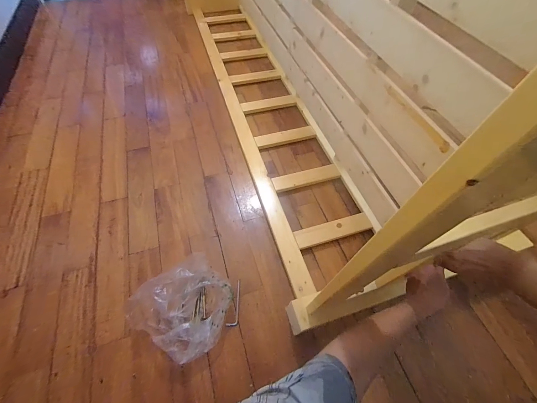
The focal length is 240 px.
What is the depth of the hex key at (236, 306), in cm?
67.6
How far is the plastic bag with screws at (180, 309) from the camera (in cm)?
61.4
